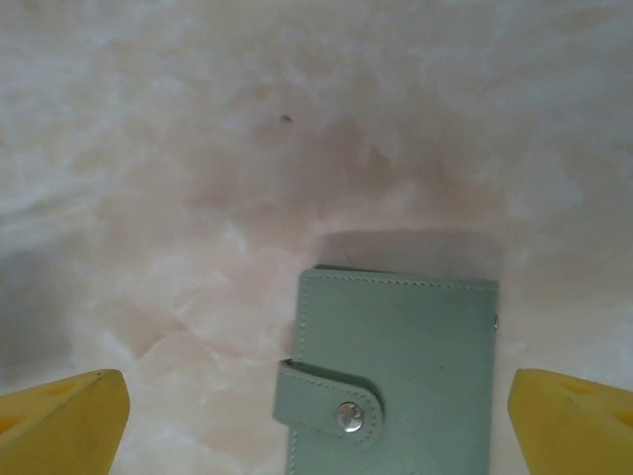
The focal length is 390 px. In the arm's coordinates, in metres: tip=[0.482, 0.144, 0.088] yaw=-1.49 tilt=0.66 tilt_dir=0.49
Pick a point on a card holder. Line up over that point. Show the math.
Card holder: pixel (415, 328)
Where the gripper would land: (362, 355)
Error right in the image ≈ 0.020 m
Error up in the image ≈ 0.010 m
Image right, in the arm's axes = (cos(yaw), sin(yaw)) = (cos(-1.49), sin(-1.49)) = (0.081, -0.997)
Image up, in the arm's axes = (-sin(yaw), cos(yaw)) = (0.997, 0.081)
Move = error right × image right + error up × image up = 0.020 × (0.081, -0.997) + 0.010 × (0.997, 0.081) = (0.012, -0.019) m
New position = tip + move = (0.482, 0.144) + (0.012, -0.019) = (0.494, 0.125) m
Length of the move = √(0.012² + (-0.019)²) = 0.022 m
Lined up to begin with (within 0.02 m)? 0.022 ≥ 0.02, so no
